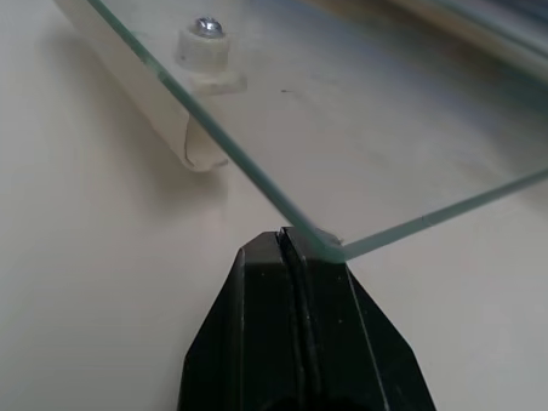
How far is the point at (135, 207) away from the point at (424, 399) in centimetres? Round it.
The vector from the point at (135, 207) to the point at (424, 399) has a length of 10 centimeters.
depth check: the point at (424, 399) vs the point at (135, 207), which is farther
Between the point at (424, 399) and the point at (135, 207), the one lying at greater depth is the point at (135, 207).
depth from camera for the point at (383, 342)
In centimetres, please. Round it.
Seen from the camera, the point at (383, 342) lies at a depth of 7 centimeters.
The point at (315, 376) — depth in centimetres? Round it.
From the viewpoint of this photo, the point at (315, 376) is 6 centimeters away.
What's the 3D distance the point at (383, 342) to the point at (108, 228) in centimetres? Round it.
The vector from the point at (383, 342) to the point at (108, 228) has a length of 9 centimeters.
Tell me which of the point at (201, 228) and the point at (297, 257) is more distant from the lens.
Between the point at (201, 228) and the point at (297, 257), the greater distance from the camera belongs to the point at (201, 228).
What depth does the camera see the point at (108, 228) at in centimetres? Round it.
Seen from the camera, the point at (108, 228) lies at a depth of 13 centimeters.
